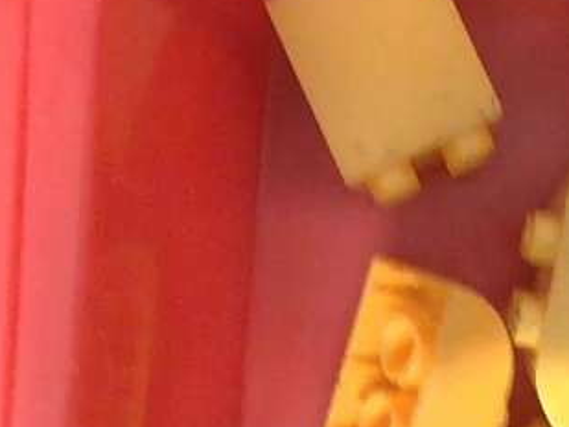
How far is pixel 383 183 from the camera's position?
0.446ft

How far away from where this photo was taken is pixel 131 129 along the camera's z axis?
108 mm

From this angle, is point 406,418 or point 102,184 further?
point 406,418

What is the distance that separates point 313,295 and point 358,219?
0.020 m

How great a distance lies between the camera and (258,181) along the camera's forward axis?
0.168 meters

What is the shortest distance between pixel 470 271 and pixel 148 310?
76mm

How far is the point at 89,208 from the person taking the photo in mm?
98

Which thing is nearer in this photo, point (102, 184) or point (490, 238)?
point (102, 184)

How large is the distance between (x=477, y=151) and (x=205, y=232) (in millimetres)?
54

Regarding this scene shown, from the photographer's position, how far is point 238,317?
0.529 ft

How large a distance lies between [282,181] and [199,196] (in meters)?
0.037

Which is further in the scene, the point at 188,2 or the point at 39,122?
the point at 188,2

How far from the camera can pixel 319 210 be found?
6.53 inches

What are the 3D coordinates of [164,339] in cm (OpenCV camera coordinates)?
(-2.0, 2.1, 12.3)

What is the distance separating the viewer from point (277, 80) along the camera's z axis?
167 millimetres

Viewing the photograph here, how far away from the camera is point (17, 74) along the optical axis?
100 millimetres

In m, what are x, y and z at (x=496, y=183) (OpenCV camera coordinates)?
(0.047, -0.007, 0.157)

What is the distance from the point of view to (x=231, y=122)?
14.7 centimetres

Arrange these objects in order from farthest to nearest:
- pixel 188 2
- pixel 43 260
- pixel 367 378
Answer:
pixel 367 378 > pixel 188 2 > pixel 43 260

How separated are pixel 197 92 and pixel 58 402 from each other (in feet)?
0.193

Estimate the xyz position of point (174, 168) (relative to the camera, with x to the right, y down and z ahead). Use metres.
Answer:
(-0.018, -0.007, 0.123)

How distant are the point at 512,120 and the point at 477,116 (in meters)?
0.032

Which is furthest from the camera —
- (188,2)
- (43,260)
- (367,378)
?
(367,378)
